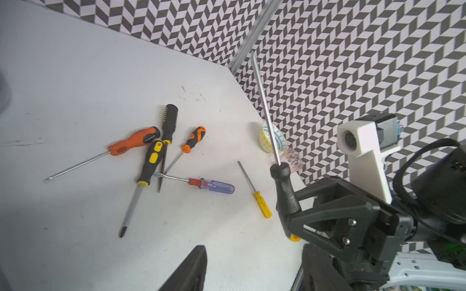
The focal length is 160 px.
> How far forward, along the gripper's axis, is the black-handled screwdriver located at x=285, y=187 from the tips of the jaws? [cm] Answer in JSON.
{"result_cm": 7.5}
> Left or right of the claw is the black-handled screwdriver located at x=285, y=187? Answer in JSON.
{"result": "right"}
